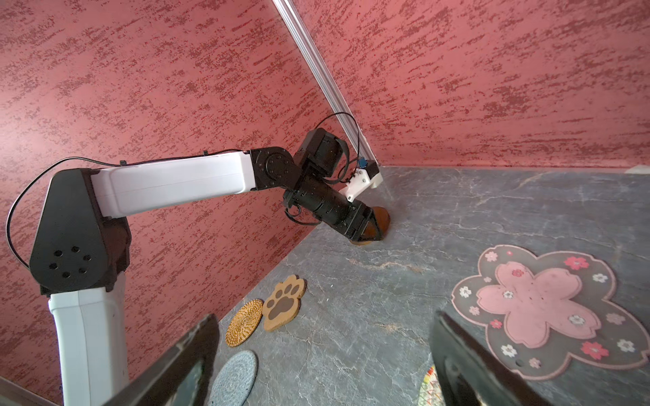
- the pink flower coaster at pixel (542, 309) fingertip range: 12 in
